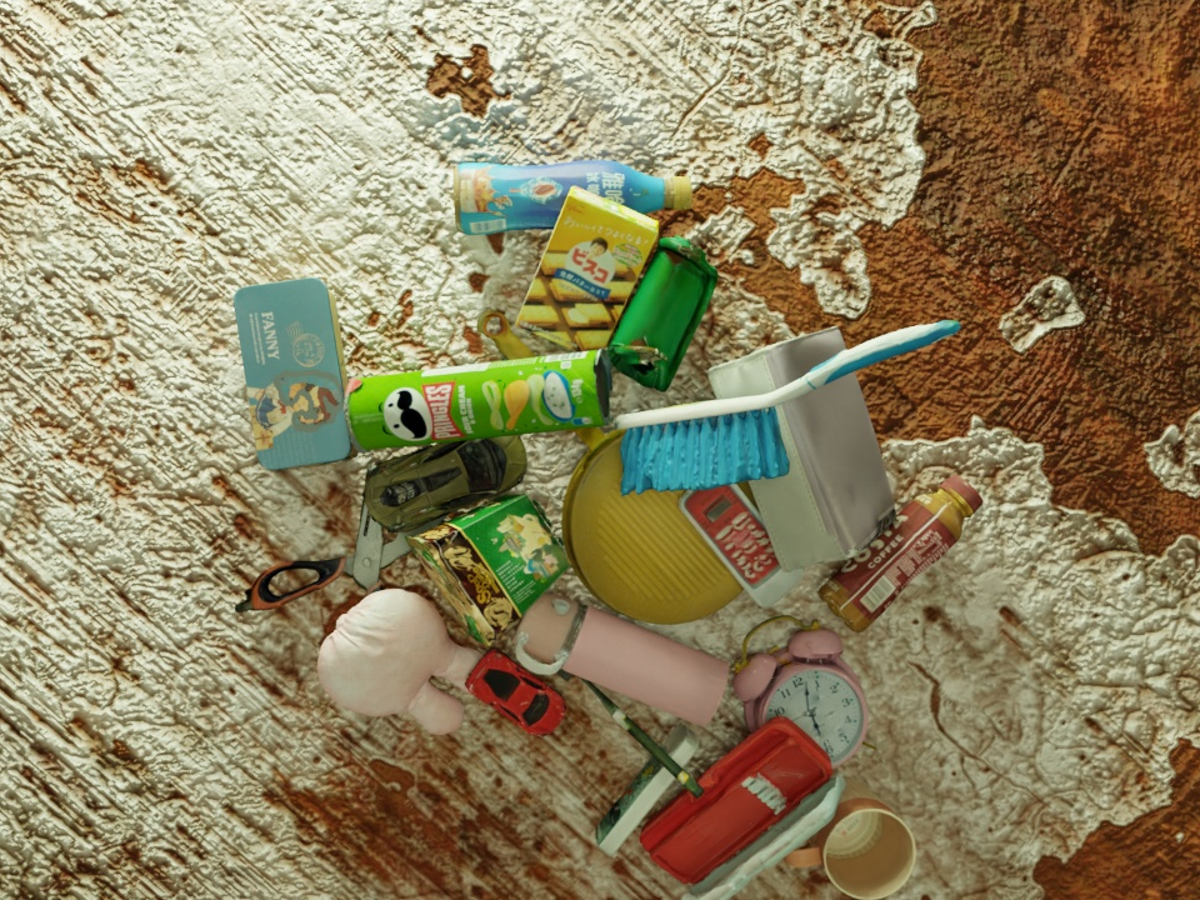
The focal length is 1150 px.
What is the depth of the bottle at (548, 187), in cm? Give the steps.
Edges: (455, 199), (692, 193)
Real size across the view ≈ 22.0 cm
Apparent size = √((692 - 455)² + (199 - 193)²) = 237 px
Distance from the camera = focal length · real size / apparent size = 1150 · 22.0 / 237 = 106.8 cm
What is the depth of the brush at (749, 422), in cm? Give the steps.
Edges: (616, 428), (959, 322)
Real size across the view ≈ 29.8 cm
Apparent size = √((959 - 616)² + (428 - 322)²) = 359 px
Distance from the camera = focal length · real size / apparent size = 1150 · 29.8 / 359 = 95.5 cm
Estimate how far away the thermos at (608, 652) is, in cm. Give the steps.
Edges: (519, 625), (724, 691)
Real size across the view ≈ 20.0 cm
Apparent size = √((724 - 519)² + (691 - 625)²) = 215 px
Distance from the camera = focal length · real size / apparent size = 1150 · 20.0 / 215 = 107.0 cm
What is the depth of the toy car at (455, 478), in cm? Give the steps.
Edges: (364, 506), (526, 452)
Real size across the view ≈ 15.9 cm
Apparent size = √((526 - 364)² + (506 - 452)²) = 171 px
Distance from the camera = focal length · real size / apparent size = 1150 · 15.9 / 171 = 106.9 cm
